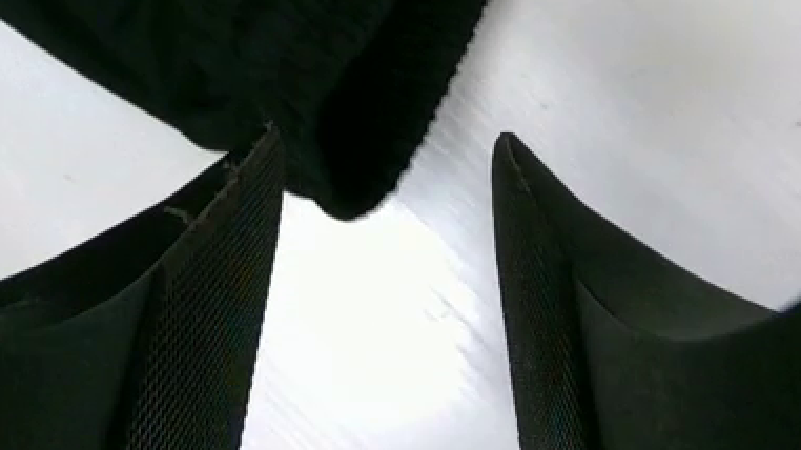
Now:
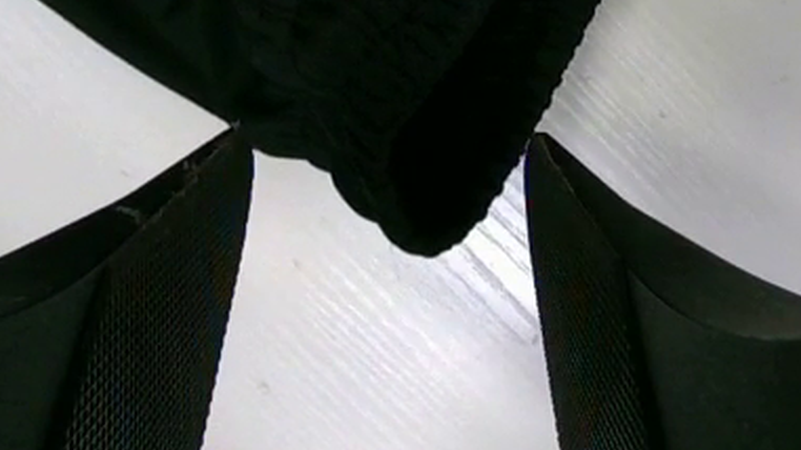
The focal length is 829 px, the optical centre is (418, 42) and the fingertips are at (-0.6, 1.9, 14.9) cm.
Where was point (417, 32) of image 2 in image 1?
[338, 20]
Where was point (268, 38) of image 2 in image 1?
[210, 36]
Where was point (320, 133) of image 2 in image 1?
[255, 118]
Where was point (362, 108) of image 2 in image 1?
[294, 81]
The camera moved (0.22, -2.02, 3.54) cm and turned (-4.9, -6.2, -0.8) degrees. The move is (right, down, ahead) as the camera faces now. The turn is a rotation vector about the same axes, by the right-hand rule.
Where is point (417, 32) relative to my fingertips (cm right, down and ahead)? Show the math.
In image 1: (338, 20)
Lens distortion: small
With the camera's turn undone = (338, 20) rotated by (4.9, 6.2, 0.8) degrees = (429, -52)
Shift in y = -52 − 32 = -84 px
Pixels from centre = -52 − 42 = -94 px
Depth = (focal length × move down − pixels from centre × move ahead) ÷ shift = (829 × (-2.02) − (-94) × 3.54) ÷ (-84) = (-1674.58 − (-332.76)) ÷ (-84) = -1341.82 ÷ (-84) = 16.0 cm
Right of the camera = (x − centre x) × depth ÷ focal length = (417 − 418) × 16.0 ÷ 829 = 0.0 cm
Down from the camera = (y − centre y) × depth ÷ focal length = (32 − 42) × 16.0 ÷ 829 = -0.2 cm
From the fingertips = (right, down, depth) − fingertips = (0.0, -0.2, 16.0) − (-0.6, 1.9, 14.9) = (0.6, -2.1, 1.1) cm
Between the fingers? no
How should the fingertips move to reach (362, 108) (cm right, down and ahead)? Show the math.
In image 1: (294, 81)
Lens distortion: small
With the camera's turn undone = (294, 81) rotated by (4.9, 6.2, 0.8) degrees = (385, 9)
Shift in y = 9 − 108 = -99 px
Pixels from centre = 9 − 42 = -33 px
Depth = (focal length × move down − pixels from centre × move ahead) ÷ shift = (829 × (-2.02) − (-33) × 3.54) ÷ (-99) = (-1674.58 − (-116.82)) ÷ (-99) = -1557.76 ÷ (-99) = 15.7 cm
Right of the camera = (x − centre x) × depth ÷ focal length = (362 − 418) × 15.7 ÷ 829 = -1.1 cm
Down from the camera = (y − centre y) × depth ÷ focal length = (108 − 42) × 15.7 ÷ 829 = 1.2 cm
From the fingertips = (right, down, depth) − fingertips = (-1.1, 1.2, 15.7) − (-0.6, 1.9, 14.9) = (-0.5, -0.7, 0.8) cm
Between the fingers? maybe
